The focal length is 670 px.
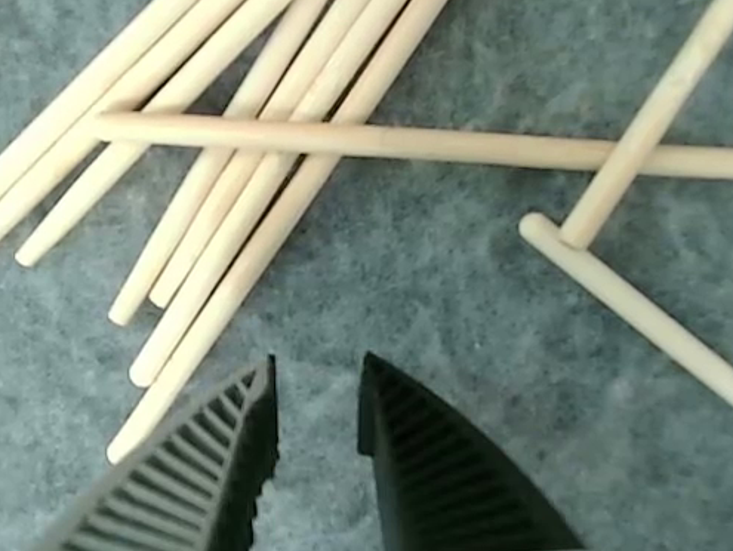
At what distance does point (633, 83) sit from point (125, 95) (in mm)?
95

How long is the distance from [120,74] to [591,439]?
0.12 meters

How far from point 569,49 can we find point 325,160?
0.05 m

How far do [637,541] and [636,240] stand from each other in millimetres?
62

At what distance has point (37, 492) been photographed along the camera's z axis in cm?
14.4

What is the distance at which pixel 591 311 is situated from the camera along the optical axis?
0.13 metres

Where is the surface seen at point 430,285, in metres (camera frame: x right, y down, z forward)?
(0.013, 0.002, 0.133)

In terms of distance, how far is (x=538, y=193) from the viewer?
5.08 inches

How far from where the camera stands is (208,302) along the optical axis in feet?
0.43

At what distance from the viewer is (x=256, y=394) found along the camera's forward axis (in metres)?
0.11

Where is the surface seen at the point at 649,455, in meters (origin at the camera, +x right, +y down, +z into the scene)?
(0.057, 0.036, 0.135)

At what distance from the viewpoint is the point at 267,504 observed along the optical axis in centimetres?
14.1

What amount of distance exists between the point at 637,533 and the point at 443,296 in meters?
0.06

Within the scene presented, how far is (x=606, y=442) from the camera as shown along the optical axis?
0.14 m

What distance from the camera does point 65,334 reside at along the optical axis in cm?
13.8

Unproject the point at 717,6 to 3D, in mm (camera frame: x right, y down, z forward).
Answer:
(62, -48, 121)

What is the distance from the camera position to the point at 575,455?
0.14 metres

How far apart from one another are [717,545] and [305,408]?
0.09 meters
